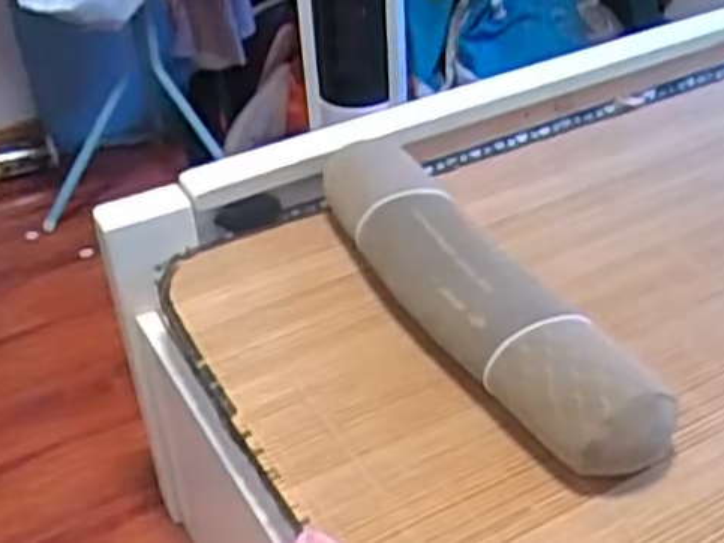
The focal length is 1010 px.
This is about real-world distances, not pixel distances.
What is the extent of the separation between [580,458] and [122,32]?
127.5 centimetres

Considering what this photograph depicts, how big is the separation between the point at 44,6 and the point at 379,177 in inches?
32.22

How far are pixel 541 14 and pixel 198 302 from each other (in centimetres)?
118.6

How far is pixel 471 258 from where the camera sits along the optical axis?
949 millimetres

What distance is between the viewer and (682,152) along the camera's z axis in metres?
1.282

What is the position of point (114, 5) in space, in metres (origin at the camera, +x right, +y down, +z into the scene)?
(-0.408, -0.439, 1.679)

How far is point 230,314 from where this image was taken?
39.92 inches

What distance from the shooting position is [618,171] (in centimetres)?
124.8

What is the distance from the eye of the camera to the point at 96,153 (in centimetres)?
203.5

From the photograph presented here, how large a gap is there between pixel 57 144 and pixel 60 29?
0.395m

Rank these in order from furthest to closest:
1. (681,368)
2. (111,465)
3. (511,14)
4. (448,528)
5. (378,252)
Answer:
(511,14) > (111,465) > (378,252) > (681,368) > (448,528)

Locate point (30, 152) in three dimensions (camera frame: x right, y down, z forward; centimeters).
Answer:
(-68.2, -24.6, 210.3)

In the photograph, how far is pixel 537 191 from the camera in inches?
47.36

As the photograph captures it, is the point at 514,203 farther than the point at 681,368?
Yes

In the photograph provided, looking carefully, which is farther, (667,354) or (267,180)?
(267,180)

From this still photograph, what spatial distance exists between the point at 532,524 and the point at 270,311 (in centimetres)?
35.8

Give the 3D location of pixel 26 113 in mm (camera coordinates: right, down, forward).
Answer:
(-684, -322, 2080)

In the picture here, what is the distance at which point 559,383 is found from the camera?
0.823 meters

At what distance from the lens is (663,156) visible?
1.271 meters

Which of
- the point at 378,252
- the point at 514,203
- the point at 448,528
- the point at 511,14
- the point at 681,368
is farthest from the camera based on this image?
the point at 511,14

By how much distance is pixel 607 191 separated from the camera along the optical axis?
121.3cm

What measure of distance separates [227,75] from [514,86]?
35.32 inches

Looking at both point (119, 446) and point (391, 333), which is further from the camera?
point (119, 446)
